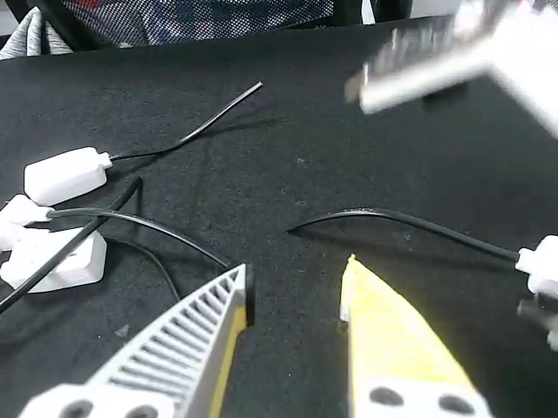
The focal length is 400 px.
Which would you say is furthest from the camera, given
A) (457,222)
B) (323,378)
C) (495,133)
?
(495,133)

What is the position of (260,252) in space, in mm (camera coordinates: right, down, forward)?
(-6, 29, 232)

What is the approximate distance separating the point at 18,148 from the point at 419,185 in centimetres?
30.8

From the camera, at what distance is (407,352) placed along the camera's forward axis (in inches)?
3.45

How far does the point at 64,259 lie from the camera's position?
222 mm

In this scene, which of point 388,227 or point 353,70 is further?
point 353,70

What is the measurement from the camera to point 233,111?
0.323 meters

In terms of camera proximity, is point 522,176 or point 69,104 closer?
point 522,176

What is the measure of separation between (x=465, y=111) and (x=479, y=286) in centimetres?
14.5

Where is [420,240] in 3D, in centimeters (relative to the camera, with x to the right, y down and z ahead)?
(8.6, 2.1, 22.5)

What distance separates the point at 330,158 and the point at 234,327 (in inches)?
7.48

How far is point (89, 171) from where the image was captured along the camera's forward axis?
27.3cm

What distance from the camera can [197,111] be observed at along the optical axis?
327 mm

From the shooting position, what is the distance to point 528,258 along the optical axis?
0.200 meters

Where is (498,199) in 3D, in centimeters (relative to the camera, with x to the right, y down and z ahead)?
(13.7, -0.3, 23.8)

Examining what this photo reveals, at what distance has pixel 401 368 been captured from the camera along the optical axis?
0.084 metres

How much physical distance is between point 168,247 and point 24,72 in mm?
292

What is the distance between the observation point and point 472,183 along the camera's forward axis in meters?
0.248

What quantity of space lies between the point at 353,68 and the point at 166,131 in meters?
0.168

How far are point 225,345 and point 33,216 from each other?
222 mm

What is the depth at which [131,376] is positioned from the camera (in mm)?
80

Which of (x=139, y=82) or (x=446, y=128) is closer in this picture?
(x=446, y=128)

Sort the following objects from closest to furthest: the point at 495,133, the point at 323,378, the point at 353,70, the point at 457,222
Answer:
the point at 323,378 < the point at 457,222 < the point at 495,133 < the point at 353,70
